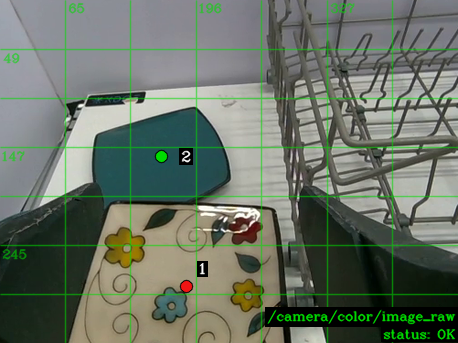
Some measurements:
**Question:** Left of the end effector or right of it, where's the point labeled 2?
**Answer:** Left.

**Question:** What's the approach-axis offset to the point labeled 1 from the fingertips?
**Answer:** 4.7 cm.

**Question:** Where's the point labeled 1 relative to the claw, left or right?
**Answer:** Left.

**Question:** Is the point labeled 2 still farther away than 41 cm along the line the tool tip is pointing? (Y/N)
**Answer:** N.

